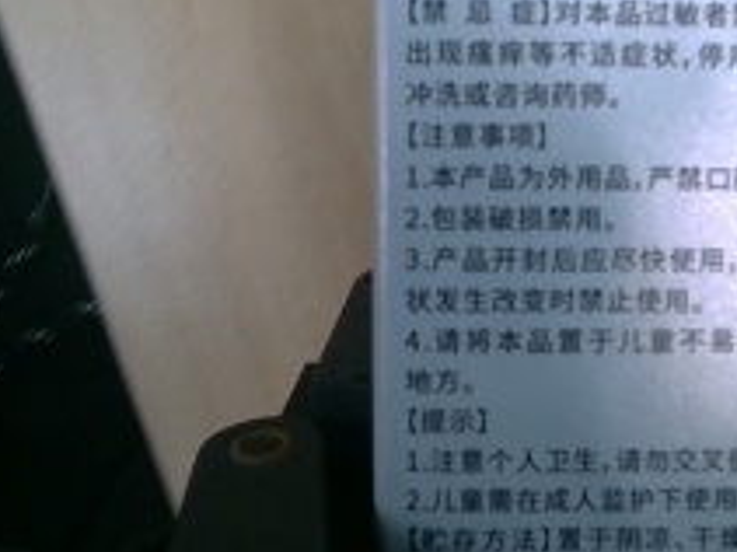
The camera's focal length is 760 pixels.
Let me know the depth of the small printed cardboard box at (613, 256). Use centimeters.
Around 6.3 cm.
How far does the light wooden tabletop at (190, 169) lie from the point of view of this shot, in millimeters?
165 mm from the camera.
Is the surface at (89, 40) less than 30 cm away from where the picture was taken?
yes
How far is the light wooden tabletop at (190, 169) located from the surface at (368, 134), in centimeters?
That's roughly 3.8 cm.
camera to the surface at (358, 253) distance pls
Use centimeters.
16.0 cm or so.
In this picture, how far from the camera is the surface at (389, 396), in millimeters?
Roughly 66 mm.
